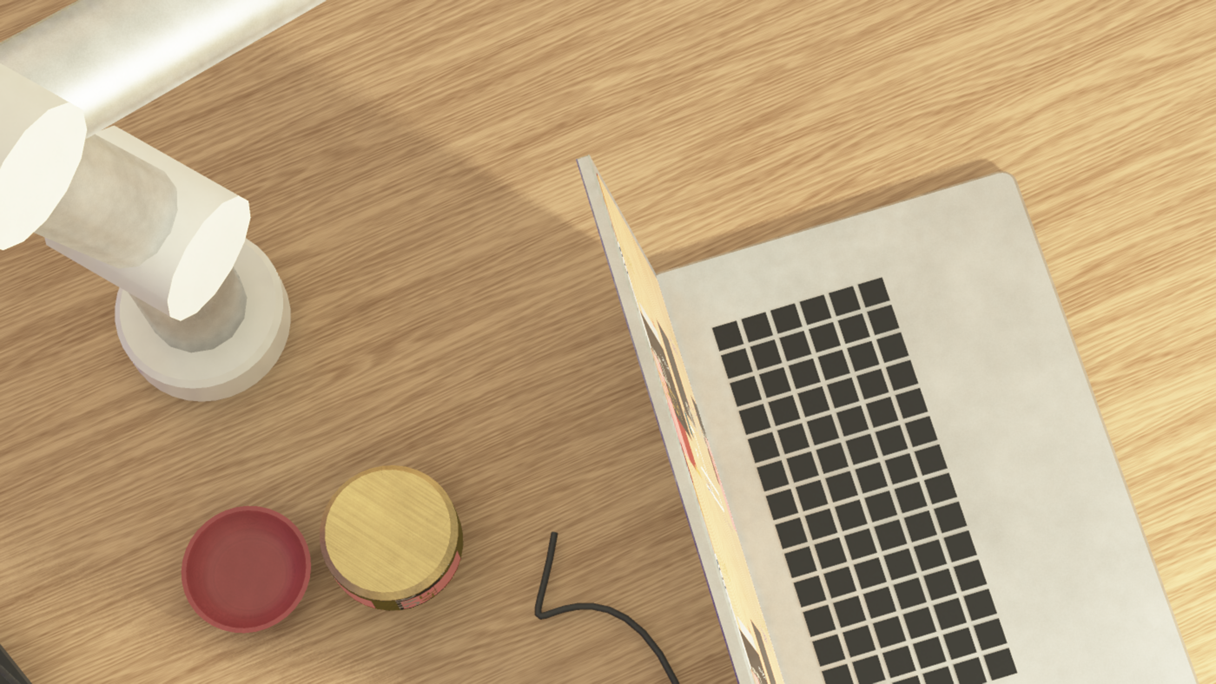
What's the distance to the bowl @ x=246, y=569 from the camera position? Answer in feet. Reply in plain English.
Answer:
The distance between the lens and the bowl @ x=246, y=569 is 6.1 feet.
What's the z-distance of the laptop @ x=895, y=451 from the camera? Answer in feet. Reply in plain English.
Answer:
The laptop @ x=895, y=451 has a depth from the camera of 6.0 feet.
How far is pixel x=123, y=353 from where the picture was taken? Answer in feet. Reply in plain English.
Answer:
The z-distance from the camera to pixel x=123, y=353 is 6.3 feet.
